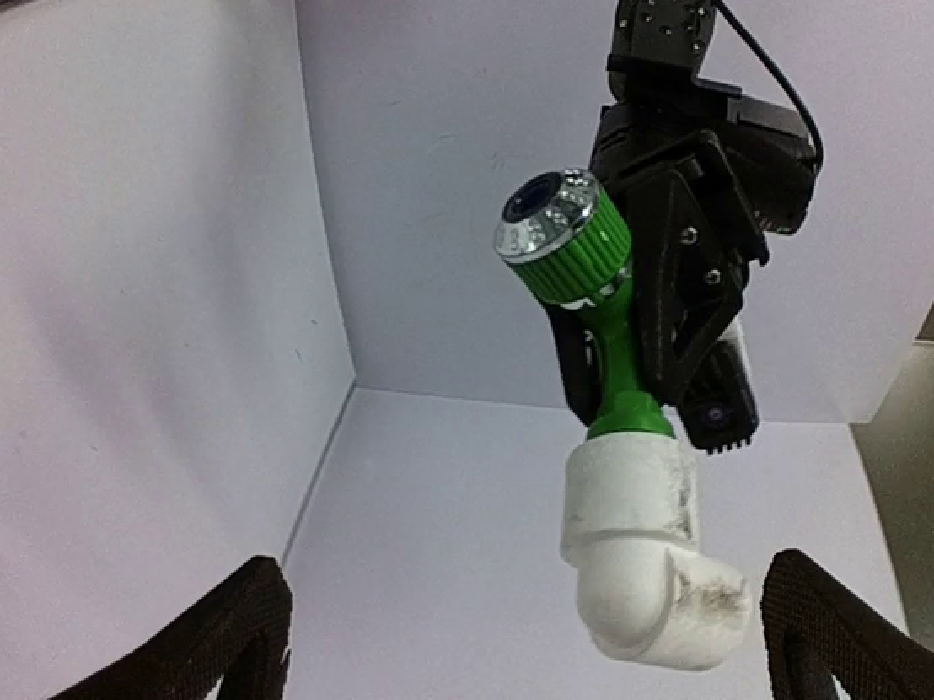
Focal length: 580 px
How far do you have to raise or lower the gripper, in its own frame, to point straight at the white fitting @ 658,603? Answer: 3.2 cm down
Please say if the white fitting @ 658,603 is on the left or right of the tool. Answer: Right
